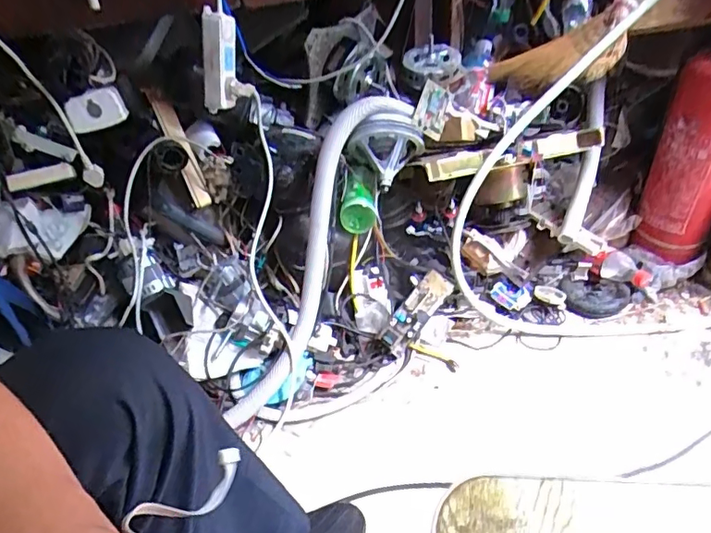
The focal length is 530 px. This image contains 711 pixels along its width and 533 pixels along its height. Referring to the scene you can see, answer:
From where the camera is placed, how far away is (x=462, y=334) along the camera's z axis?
1.044 meters

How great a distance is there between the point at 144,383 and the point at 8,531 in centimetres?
13.5

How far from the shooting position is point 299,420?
91.9 centimetres

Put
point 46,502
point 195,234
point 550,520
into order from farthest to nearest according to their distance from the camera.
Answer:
point 195,234
point 550,520
point 46,502

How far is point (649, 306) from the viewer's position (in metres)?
1.081

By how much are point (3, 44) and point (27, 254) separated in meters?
0.316

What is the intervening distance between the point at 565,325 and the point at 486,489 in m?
0.810

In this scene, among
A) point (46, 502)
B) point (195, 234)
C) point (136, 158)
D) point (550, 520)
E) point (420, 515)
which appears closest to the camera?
point (46, 502)

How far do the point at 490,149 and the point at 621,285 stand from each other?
400 millimetres

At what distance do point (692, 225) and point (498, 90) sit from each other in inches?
18.69

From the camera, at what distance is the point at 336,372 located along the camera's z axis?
993 mm

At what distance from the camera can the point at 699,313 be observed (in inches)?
42.58

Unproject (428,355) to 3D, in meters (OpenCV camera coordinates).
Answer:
(0.141, 0.172, 1.018)

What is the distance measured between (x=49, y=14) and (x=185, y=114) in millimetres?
271

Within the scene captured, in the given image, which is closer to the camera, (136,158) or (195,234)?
(136,158)

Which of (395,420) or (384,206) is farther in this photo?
(384,206)

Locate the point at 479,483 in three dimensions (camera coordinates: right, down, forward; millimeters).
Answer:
(75, 132, 316)

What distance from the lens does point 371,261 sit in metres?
1.082

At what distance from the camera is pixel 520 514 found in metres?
0.299

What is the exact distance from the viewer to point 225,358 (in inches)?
39.08

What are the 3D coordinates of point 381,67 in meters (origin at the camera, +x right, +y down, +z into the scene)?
(0.051, -0.392, 1.075)

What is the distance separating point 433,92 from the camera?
1011 millimetres

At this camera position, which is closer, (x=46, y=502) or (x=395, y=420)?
(x=46, y=502)
